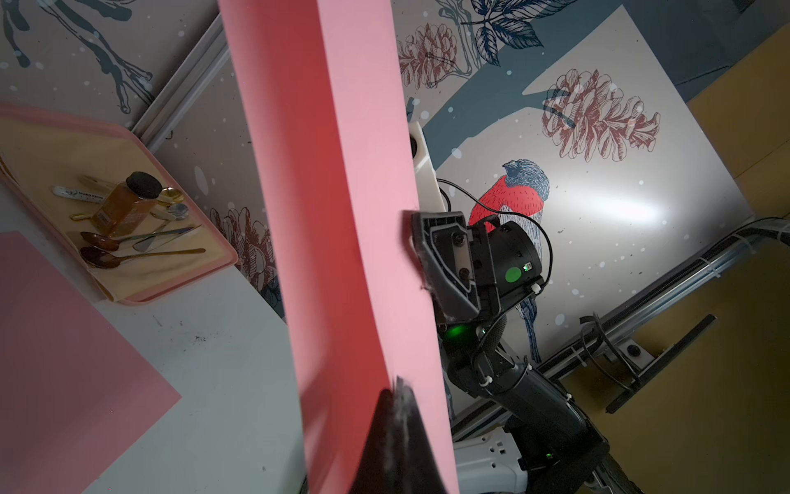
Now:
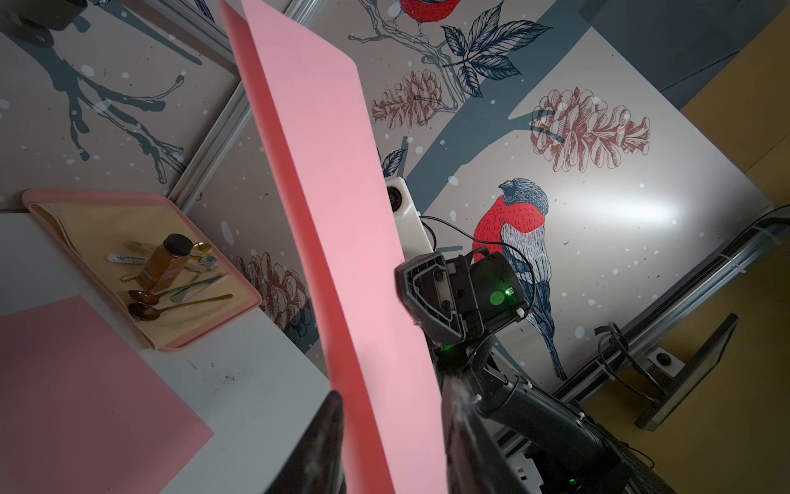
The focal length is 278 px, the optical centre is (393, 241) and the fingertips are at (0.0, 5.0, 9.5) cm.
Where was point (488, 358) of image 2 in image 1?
[499, 339]
